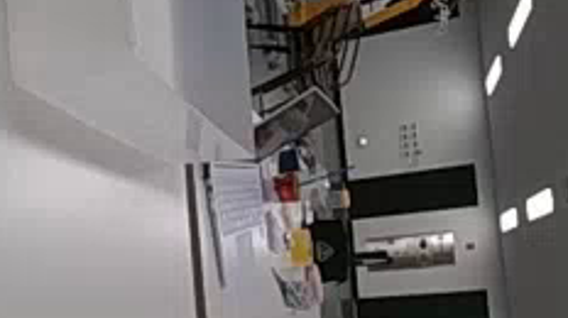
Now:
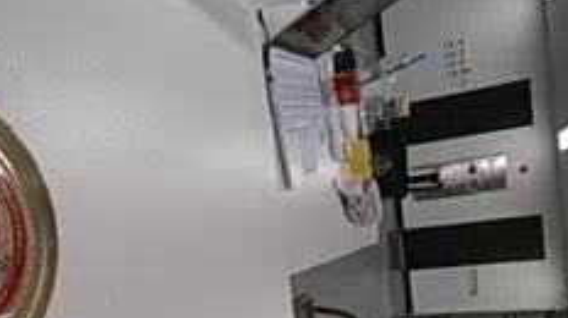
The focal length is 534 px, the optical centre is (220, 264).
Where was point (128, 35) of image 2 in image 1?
[59, 220]
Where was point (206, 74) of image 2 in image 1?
[129, 229]
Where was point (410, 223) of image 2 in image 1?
[363, 292]
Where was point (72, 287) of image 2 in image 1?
out of view
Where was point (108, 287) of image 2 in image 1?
out of view
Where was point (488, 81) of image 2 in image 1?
[438, 163]
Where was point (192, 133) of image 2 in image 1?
[111, 282]
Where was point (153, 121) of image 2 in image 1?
[75, 282]
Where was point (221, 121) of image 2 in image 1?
[141, 264]
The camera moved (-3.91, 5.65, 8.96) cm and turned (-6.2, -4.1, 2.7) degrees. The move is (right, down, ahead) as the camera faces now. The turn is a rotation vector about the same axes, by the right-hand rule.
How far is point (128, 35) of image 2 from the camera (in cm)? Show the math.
In image 1: (59, 220)
Lens distortion: small
Without the rotation = (59, 220) rotated by (6.2, 4.1, -2.7) degrees = (95, 169)
Disparity in y = 169 − 35 = 134 px
Pixels from centre = 169 − 264 = -95 px
Depth = (focal length × move down − pixels from centre × move ahead) / disparity = (534 × 5.65 − (-95) × 8.96) / 134 = (3017.1 − (-851.2)) / 134 = 3868.3 / 134 = 28.9 cm
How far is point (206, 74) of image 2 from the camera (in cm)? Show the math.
In image 1: (129, 229)
Lens distortion: small
Without the rotation = (129, 229) rotated by (6.2, 4.1, -2.7) degrees = (164, 174)
Disparity in y = 174 − 74 = 100 px
Pixels from centre = 174 − 264 = -90 px
Depth = (focal length × move down − pixels from centre × move ahead) / disparity = (534 × 5.65 − (-90) × 8.96) / 100 = (3017.1 − (-806.4)) / 100 = 3823.5 / 100 = 38.2 cm
